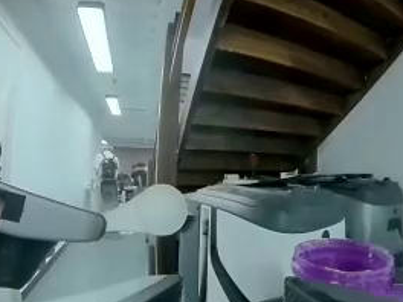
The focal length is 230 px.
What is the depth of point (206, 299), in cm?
82.1
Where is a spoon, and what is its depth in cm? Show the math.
Location: (147, 211)
Opposite edges: (146, 188), (146, 234)
Apparent size = 234 - 188 = 46 px
Physical size: about 4.2 cm
Depth = focal length * physical size / apparent size = 230 * 4.2 / 46 = 21.0 cm
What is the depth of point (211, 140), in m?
1.812
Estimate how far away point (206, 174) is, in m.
2.091
